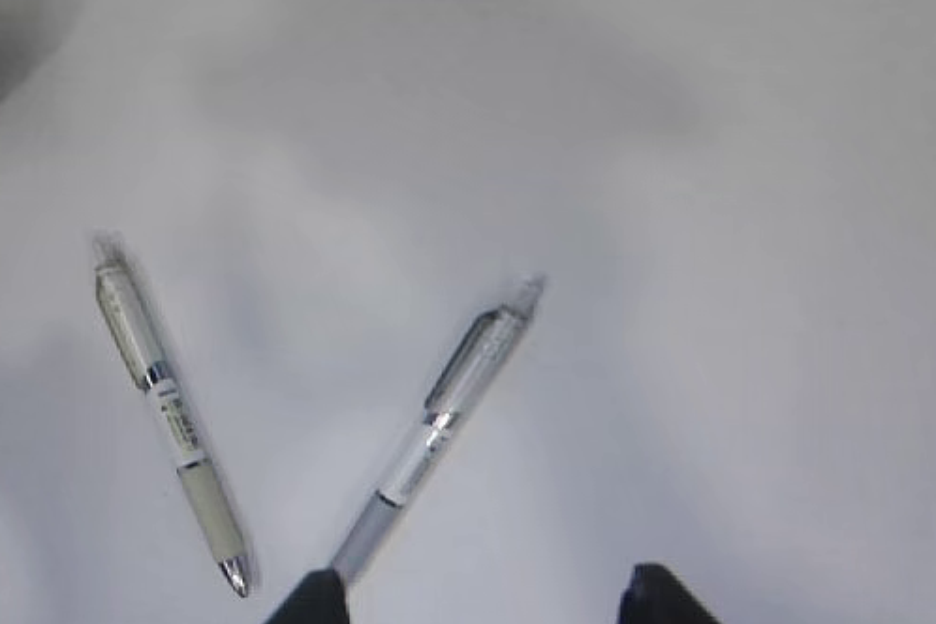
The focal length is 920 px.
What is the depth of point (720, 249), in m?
0.322
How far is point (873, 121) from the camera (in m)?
0.311
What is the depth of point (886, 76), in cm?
30.9
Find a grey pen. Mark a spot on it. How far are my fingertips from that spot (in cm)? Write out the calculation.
Where the fingertips would meet: at (477, 592), depth ≈ 12.1 cm
Grey pen: at (121, 303), depth ≈ 35.4 cm
Ahead = object depth - fingertip depth = 35.4 - 12.1 = 23.3 cm
Right of the fingertips ≈ -13.8 cm
Down from the fingertips ≈ -6.2 cm
Total distance = √(ahead² + right² + down²) = √(23.3² + (-13.8)² + (-6.2)²) = 27.8 cm
